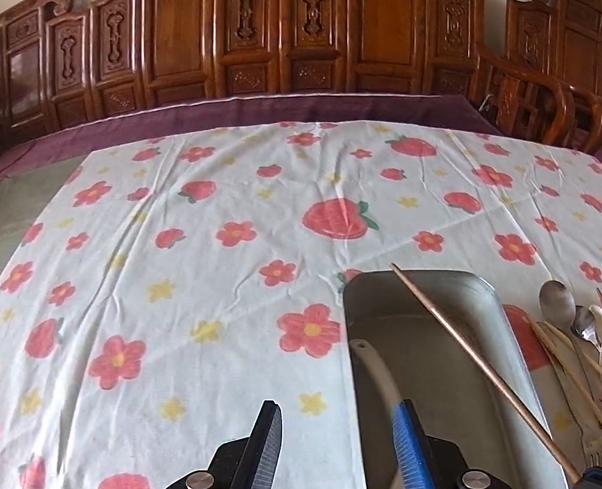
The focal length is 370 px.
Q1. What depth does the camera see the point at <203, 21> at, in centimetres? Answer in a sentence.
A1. Its depth is about 109.1 cm.

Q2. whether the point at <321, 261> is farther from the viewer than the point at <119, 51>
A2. No

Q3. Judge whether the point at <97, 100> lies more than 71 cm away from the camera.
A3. Yes

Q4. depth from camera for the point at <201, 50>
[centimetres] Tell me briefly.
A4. Maybe 113.9 cm.

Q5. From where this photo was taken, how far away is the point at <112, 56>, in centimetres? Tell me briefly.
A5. Around 112.4 cm.

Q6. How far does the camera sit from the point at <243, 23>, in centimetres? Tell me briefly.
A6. Roughly 110.2 cm.

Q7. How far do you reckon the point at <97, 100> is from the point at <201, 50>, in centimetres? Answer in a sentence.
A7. They're about 43.5 cm apart.

